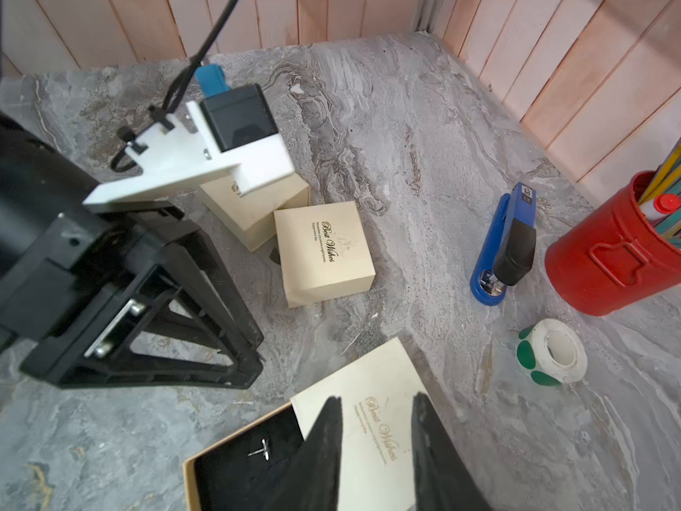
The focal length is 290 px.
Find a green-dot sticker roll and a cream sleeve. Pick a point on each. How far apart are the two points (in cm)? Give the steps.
Green-dot sticker roll: at (552, 350), depth ≈ 27.0 cm
Cream sleeve: at (376, 423), depth ≈ 20.6 cm
Difference across the image ≈ 16.5 cm
Depth difference = 27.0 - 20.6 = 6.4 cm
Total distance = √(difference across the image² + depth difference²) = √(16.5² + 6.4²) = 17.7 cm
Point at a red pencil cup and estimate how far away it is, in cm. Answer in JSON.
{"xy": [621, 255], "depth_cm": 26.2}
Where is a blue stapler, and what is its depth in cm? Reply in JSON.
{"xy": [506, 251], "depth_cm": 27.4}
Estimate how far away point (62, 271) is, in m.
0.109
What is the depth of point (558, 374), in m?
0.258
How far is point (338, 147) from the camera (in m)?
0.384
